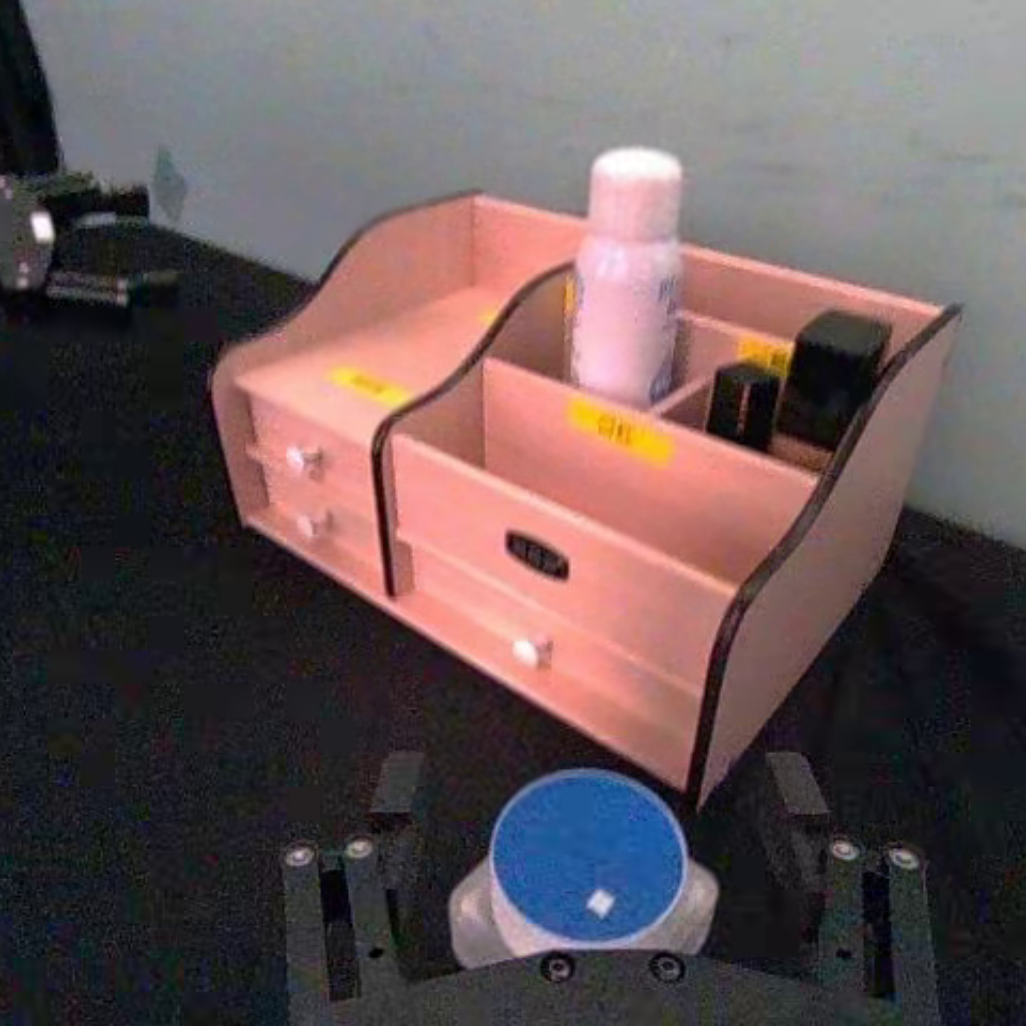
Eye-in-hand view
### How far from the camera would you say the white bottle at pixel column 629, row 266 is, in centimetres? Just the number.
32.5

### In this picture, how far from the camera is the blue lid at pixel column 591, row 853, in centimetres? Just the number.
22.5

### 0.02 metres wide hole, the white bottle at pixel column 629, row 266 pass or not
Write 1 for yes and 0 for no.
0

